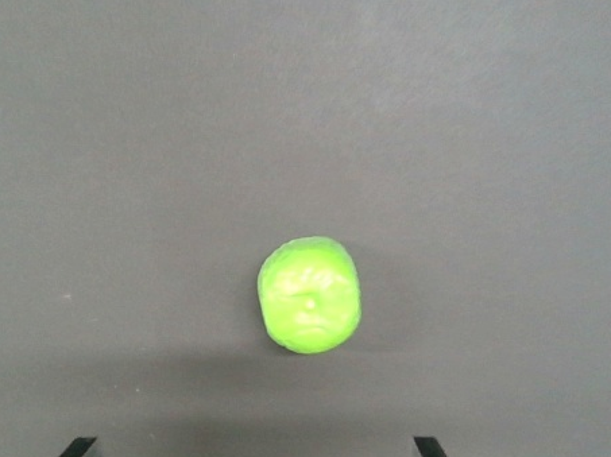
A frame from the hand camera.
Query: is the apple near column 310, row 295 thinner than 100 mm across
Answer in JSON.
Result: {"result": true}
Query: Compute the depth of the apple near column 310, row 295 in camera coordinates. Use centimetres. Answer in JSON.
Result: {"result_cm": 30.1}
